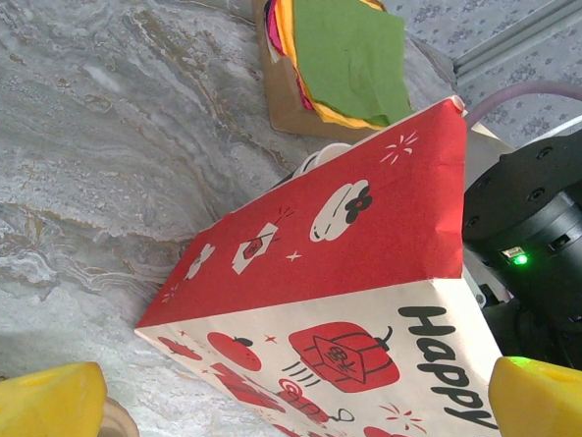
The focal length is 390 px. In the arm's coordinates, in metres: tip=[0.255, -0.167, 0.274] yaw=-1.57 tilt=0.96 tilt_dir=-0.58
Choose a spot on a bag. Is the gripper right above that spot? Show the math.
Bag: at (322, 304)
Going straight down, the gripper lands at: (84, 364)
Error right in the picture ≈ 0.036 m
Error up in the picture ≈ 0.024 m
Picture right, in the arm's axes = (cos(yaw), sin(yaw)) = (cos(-1.57), sin(-1.57)) = (0.001, -1.000)
Picture up, in the arm's axes = (-sin(yaw), cos(yaw)) = (1.000, 0.001)
Move = error right * picture right + error up * picture up = 0.036 * (0.001, -1.000) + 0.024 * (1.000, 0.001) = (0.024, -0.036) m
New position = tip + move = (0.255, -0.167) + (0.024, -0.036) = (0.279, -0.203) m
Length of the move = sqrt(0.024^2 + (-0.036)^2) = 0.043 m
Lined up (within 0.02 m)? 0.043 >= 0.02, so no
